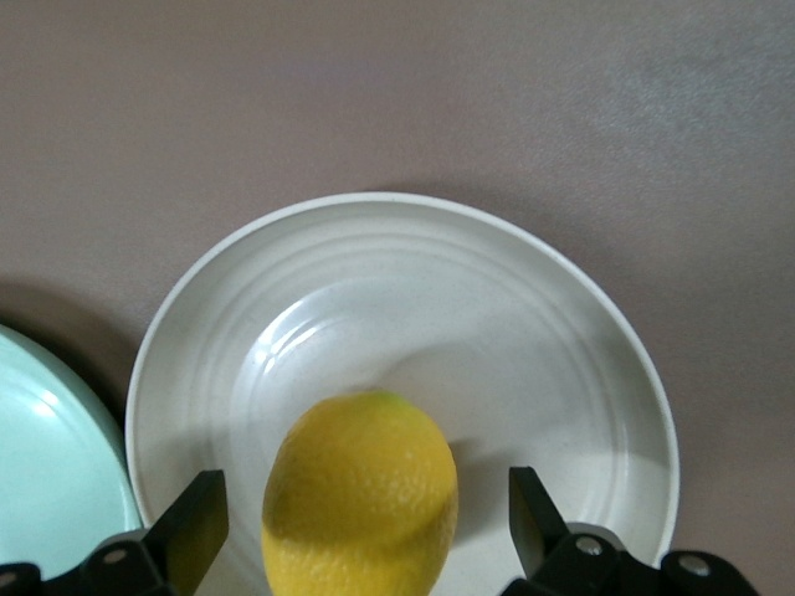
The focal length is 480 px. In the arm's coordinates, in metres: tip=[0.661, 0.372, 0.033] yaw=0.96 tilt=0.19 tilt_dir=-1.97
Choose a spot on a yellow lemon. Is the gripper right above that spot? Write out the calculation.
Yellow lemon: pixel (362, 498)
Where the gripper would land: (368, 474)
Gap right in the picture ≈ 0.006 m
Gap up in the picture ≈ 0.010 m (measured parallel to the ground, though from here the point appears below the landing spot)
Picture right, in the arm's axes = (cos(yaw), sin(yaw)) = (cos(0.96), sin(0.96)) = (0.574, 0.819)
Picture up, in the arm's axes = (-sin(yaw), cos(yaw)) = (-0.819, 0.574)
Move = gap right × picture right + gap up × picture up = 0.006 × (0.574, 0.819) + 0.010 × (-0.819, 0.574) = (-0.005, 0.011) m
Target = tip + move = (0.661, 0.372) + (-0.005, 0.011) = (0.656, 0.383) m
Distance to move = √((-0.005)² + 0.011²) = 0.012 m
Lined up (within 0.02 m)? 0.012 < 0.02, so yes
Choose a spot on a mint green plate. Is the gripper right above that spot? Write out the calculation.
Mint green plate: pixel (50, 461)
Where the gripper would land: (368, 474)
Gap right in the picture ≈ -0.158 m
Gap up in the picture ≈ -0.022 m (measured parallel to the ground, though from here the point appears above the landing spot)
Picture right, in the arm's axes = (cos(yaw), sin(yaw)) = (cos(0.96), sin(0.96)) = (0.574, 0.819)
Picture up, in the arm's axes = (-sin(yaw), cos(yaw)) = (-0.819, 0.574)
Move = gap right × picture right + gap up × picture up = -0.158 × (0.574, 0.819) + (-0.022) × (-0.819, 0.574) = (-0.073, -0.142) m
Target = tip + move = (0.661, 0.372) + (-0.073, -0.142) = (0.588, 0.230) m
Distance to move = √((-0.073)² + (-0.142)²) = 0.160 m
Lined up (within 0.02 m)? 0.160 ≥ 0.02, so no
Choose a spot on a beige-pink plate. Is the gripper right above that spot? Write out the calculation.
Beige-pink plate: pixel (497, 323)
Where the gripper would land: (368, 474)
Gap right in the picture ≈ 0.042 m
Gap up in the picture ≈ 0.049 m
Picture right, in the arm's axes = (cos(yaw), sin(yaw)) = (cos(0.96), sin(0.96)) = (0.574, 0.819)
Picture up, in the arm's axes = (-sin(yaw), cos(yaw)) = (-0.819, 0.574)
Move = gap right × picture right + gap up × picture up = 0.042 × (0.574, 0.819) + 0.049 × (-0.819, 0.574) = (-0.016, 0.063) m
Target = tip + move = (0.661, 0.372) + (-0.016, 0.063) = (0.645, 0.435) m
Distance to move = √((-0.016)² + 0.063²) = 0.065 m
Lined up (within 0.02 m)? 0.065 ≥ 0.02, so no
